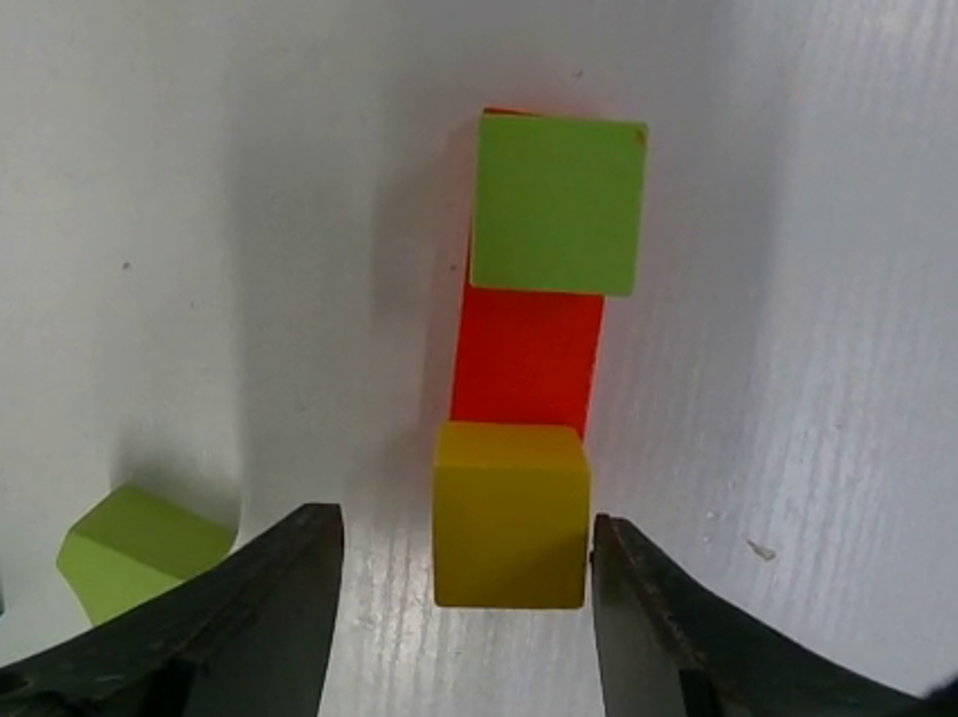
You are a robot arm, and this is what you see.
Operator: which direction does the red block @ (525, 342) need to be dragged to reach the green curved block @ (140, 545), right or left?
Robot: Left.
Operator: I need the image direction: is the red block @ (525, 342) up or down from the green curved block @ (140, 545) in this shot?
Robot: Up.
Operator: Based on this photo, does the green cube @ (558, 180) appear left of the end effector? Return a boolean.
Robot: False
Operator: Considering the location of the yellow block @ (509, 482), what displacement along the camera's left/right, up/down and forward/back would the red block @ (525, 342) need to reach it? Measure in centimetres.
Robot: 0.3 cm to the left, then 2.4 cm down, then 2.0 cm back.
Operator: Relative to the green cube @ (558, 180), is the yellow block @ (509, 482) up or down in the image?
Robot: Down.
